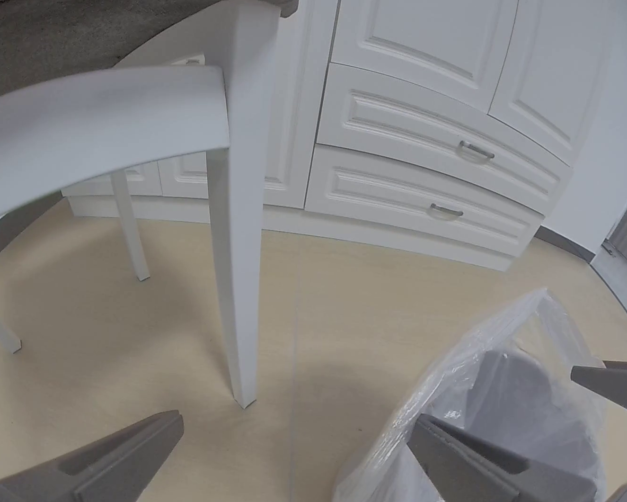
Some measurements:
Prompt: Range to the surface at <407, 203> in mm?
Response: 669

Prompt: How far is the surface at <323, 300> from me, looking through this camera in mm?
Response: 527

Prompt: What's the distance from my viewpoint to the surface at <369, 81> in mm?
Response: 488

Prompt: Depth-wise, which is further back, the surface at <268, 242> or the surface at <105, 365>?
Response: surface at <268, 242>

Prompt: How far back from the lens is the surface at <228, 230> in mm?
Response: 142

